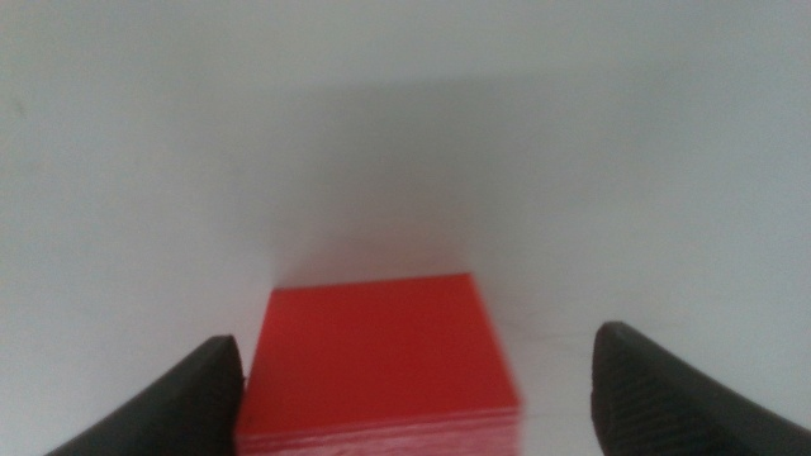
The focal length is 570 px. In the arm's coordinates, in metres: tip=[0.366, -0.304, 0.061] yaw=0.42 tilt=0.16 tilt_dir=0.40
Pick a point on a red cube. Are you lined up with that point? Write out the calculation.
Red cube: at (378, 380)
Spot straight below the gripper: (424, 377)
Error right in the picture ≈ -0.011 m
Error up in the picture ≈ 0.005 m
Picture right, in the arm's axes = (cos(yaw), sin(yaw)) = (cos(0.42), sin(0.42)) = (0.913, 0.408)
Picture up, in the arm's axes = (-sin(yaw), cos(yaw)) = (-0.408, 0.913)
Move = error right * picture right + error up * picture up = -0.011 * (0.913, 0.408) + 0.005 * (-0.408, 0.913) = (-0.012, 0.000) m
New position = tip + move = (0.366, -0.304) + (-0.012, 0.000) = (0.354, -0.304) m
Length of the move = sqrt((-0.012)^2 + 0.000^2) = 0.012 m
Lined up (within 0.02 m)? 0.012 < 0.02, so yes
